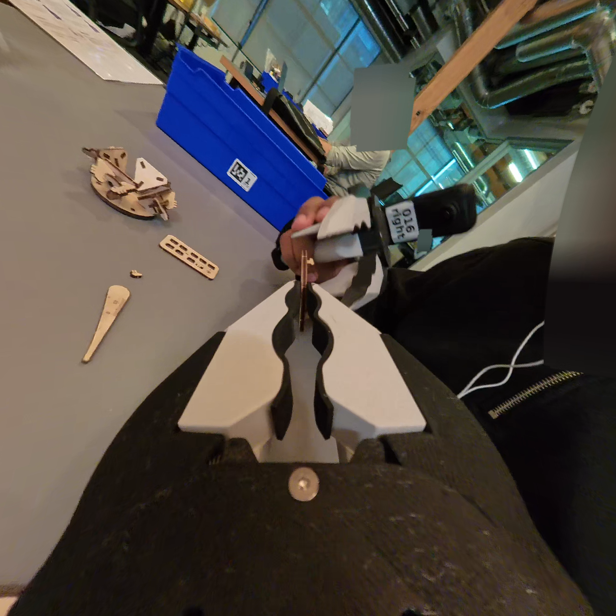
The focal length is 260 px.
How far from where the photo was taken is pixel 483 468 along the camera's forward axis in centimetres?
5.7

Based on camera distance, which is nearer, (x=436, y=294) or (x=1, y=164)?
(x=1, y=164)

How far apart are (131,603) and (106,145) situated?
1.180 feet

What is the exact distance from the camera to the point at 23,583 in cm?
8.6

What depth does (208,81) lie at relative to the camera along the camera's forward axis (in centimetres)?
34.0

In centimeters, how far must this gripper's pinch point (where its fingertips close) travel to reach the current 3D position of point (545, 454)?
25.6

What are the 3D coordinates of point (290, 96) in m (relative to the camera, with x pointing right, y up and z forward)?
(-0.144, 1.776, 2.165)

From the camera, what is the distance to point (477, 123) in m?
3.497

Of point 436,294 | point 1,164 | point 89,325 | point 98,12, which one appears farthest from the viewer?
point 98,12

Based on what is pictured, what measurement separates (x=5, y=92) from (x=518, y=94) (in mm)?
4104

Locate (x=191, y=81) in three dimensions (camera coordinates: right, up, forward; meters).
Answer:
(-0.155, 0.300, 0.343)

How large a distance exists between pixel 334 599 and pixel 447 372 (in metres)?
0.316

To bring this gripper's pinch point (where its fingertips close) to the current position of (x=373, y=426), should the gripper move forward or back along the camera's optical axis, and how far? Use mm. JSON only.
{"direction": "back", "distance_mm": 88}

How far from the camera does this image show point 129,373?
148 millimetres

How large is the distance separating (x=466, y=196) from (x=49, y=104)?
39.4cm

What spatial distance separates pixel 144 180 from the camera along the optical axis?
24.1cm

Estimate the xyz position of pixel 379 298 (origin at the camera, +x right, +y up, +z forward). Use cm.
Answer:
(12.1, 1.6, 43.8)

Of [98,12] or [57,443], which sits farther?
[98,12]

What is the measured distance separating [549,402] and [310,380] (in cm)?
22.1

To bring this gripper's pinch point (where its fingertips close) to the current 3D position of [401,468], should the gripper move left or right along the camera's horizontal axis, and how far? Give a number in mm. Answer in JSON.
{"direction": "right", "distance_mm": 19}

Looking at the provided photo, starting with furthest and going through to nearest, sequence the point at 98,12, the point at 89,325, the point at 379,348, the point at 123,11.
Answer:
the point at 123,11
the point at 98,12
the point at 89,325
the point at 379,348

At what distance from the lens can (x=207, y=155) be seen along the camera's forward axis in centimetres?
40.0

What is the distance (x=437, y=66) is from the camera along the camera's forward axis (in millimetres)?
3534

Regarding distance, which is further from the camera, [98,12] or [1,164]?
[98,12]

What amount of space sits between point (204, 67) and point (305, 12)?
22.530 feet

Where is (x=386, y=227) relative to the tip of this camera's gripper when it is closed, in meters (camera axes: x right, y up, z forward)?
(0.086, 0.074, 0.132)

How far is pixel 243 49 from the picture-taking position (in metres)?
4.959
